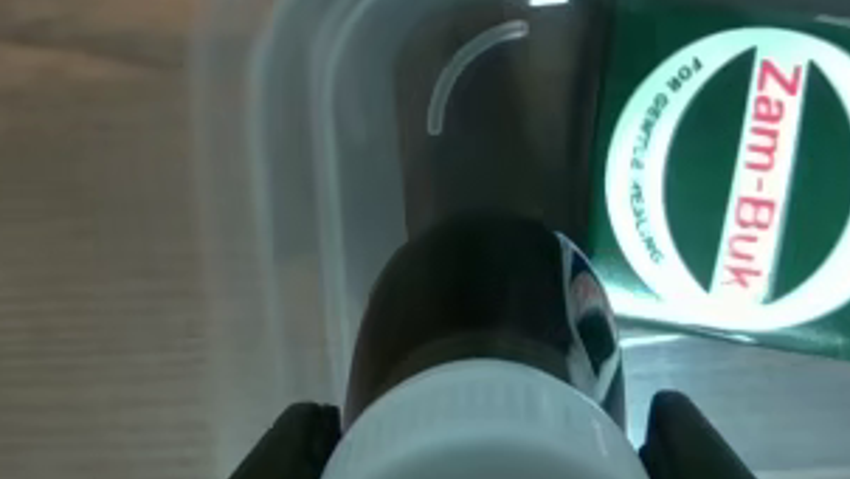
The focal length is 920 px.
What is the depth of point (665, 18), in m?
0.17
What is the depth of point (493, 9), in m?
0.19
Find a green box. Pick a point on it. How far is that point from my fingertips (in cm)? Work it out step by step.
Where the fingertips would meet: pixel (451, 450), depth ≈ 9.5 cm
Green box: pixel (769, 111), depth ≈ 16.4 cm
Ahead = object depth - fingertip depth = 16.4 - 9.5 = 6.9 cm
Right of the fingertips ≈ 5.6 cm
Down from the fingertips ≈ -3.6 cm
Distance = √(ahead² + right² + down²) = √(6.9² + 5.6² + (-3.6)²) = 9.6 cm
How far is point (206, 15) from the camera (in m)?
0.20
